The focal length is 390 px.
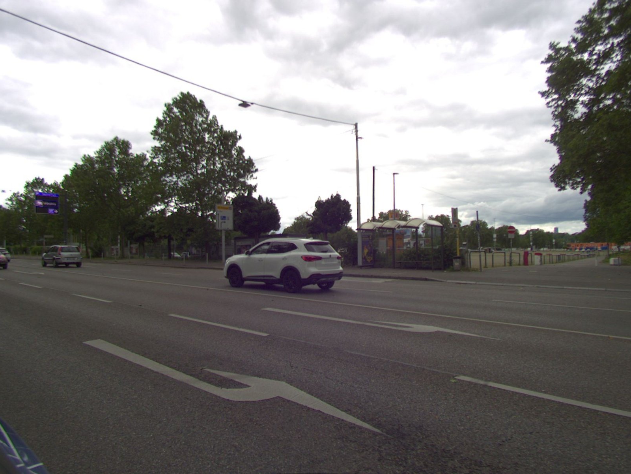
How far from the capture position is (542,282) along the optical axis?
15289 millimetres

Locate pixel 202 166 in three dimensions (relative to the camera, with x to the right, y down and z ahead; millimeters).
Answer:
(-9574, -5800, 33275)

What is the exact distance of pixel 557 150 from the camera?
24.0m

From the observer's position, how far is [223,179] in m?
34.1

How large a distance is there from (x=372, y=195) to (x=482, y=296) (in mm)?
15975

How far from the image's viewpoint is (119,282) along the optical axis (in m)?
15.7

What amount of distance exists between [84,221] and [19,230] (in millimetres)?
36403

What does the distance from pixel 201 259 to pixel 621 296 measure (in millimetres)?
32584

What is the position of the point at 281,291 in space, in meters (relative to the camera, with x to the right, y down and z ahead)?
(-1.06, 1.65, 12.25)

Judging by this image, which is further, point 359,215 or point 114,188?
point 114,188

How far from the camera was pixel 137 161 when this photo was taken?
148 feet

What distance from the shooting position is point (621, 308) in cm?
872

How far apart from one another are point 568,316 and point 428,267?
47.7ft

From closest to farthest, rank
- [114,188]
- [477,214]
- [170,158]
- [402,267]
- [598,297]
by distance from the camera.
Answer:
[598,297]
[477,214]
[402,267]
[170,158]
[114,188]

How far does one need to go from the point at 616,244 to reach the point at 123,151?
190 ft

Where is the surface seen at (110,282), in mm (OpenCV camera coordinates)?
(-8249, 1780, 15791)

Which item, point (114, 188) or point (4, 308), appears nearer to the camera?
point (4, 308)

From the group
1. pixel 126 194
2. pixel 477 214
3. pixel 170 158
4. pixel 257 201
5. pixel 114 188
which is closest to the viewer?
pixel 477 214

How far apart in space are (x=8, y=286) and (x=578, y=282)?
21813 millimetres

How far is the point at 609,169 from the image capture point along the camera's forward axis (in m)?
19.7

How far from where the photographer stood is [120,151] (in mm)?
44810

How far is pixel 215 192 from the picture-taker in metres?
34.4

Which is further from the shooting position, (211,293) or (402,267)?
(402,267)
